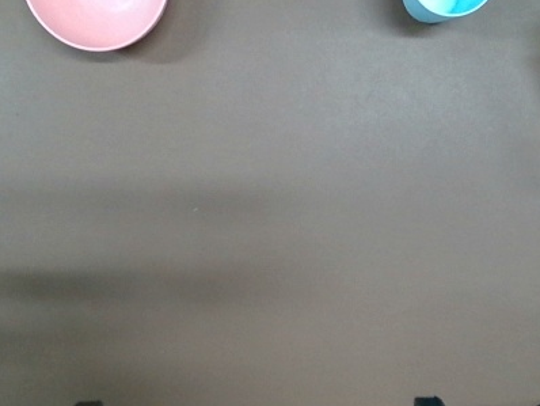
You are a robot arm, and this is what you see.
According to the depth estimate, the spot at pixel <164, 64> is 539 mm from the camera.
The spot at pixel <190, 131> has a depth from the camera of 547 mm.
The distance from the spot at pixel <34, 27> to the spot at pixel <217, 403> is 442 mm.
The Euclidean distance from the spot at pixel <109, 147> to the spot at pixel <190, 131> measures 87 mm.
